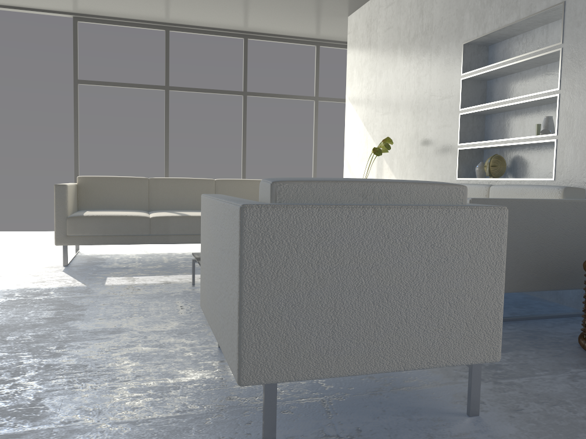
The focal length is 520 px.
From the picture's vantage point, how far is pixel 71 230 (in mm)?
3690

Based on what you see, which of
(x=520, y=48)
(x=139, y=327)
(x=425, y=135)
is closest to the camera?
(x=139, y=327)

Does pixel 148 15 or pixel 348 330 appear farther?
pixel 148 15

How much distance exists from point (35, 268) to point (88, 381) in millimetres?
2298

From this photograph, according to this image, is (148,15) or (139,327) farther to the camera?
(148,15)

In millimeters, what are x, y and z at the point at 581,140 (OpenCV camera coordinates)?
(1527, -418, 2721)

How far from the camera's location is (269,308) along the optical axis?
123 centimetres

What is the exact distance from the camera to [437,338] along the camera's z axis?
137 centimetres

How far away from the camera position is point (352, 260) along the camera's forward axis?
1.29 m

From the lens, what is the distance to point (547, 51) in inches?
116

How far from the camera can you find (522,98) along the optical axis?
3.14 m

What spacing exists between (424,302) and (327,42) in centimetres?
594

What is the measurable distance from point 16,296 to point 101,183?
1688 mm

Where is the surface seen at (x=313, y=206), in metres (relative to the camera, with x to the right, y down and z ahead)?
(0.05, -0.03, 1.25)

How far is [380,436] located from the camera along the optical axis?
1.32 m

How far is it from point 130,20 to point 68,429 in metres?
5.66

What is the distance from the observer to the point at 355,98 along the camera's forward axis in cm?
558

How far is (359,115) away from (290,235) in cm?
445

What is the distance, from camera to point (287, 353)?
1.26 m

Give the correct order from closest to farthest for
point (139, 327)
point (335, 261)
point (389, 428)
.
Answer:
1. point (335, 261)
2. point (389, 428)
3. point (139, 327)

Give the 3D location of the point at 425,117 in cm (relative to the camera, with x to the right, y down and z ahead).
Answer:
(108, -84, 421)

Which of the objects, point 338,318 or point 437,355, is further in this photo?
point 437,355

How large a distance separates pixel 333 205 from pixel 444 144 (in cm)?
293
